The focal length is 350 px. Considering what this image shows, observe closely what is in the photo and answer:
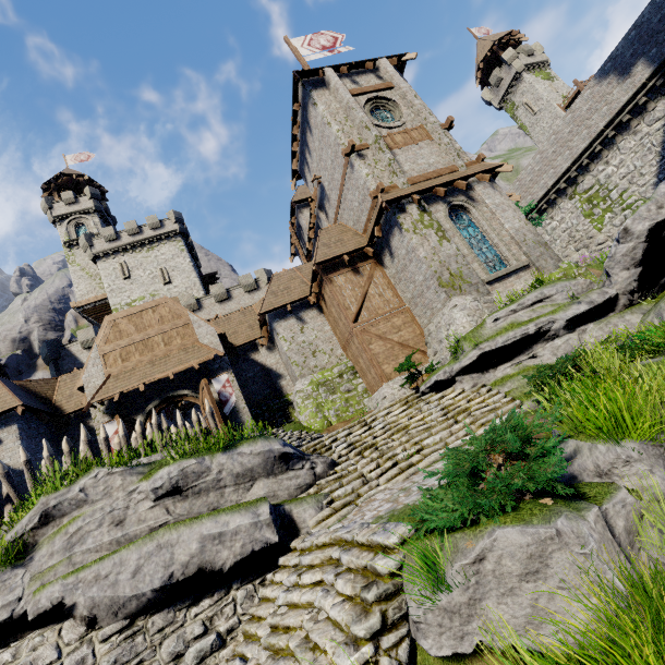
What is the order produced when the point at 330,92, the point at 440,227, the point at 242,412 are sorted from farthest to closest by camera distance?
the point at 330,92
the point at 242,412
the point at 440,227

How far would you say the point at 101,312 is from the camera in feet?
137

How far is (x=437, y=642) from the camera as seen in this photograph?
362cm

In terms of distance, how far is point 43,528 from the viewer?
8.00 meters

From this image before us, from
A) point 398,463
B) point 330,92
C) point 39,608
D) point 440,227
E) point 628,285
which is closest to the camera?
point 39,608

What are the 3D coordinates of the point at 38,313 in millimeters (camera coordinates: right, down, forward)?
(-65664, -4290, 79132)

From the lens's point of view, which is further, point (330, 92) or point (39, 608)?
point (330, 92)

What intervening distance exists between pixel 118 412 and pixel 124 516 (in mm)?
9832

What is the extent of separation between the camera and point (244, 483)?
9103 mm

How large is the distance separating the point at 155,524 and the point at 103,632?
1.91m

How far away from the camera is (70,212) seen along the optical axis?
150ft

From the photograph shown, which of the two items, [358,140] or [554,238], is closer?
[358,140]

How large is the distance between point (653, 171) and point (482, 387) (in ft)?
62.0

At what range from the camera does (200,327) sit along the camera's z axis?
18.4 m

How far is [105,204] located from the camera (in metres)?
49.5

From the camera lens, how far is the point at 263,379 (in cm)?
2076

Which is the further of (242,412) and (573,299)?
(242,412)

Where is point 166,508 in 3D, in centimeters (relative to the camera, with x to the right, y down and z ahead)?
(-391, 415, 832)

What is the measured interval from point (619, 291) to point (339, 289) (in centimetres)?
1069

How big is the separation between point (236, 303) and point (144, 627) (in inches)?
1180

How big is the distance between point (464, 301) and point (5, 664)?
15037 mm

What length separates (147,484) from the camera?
844cm

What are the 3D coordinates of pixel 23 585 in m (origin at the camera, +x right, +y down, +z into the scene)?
(-6.24, 5.12, 7.19)
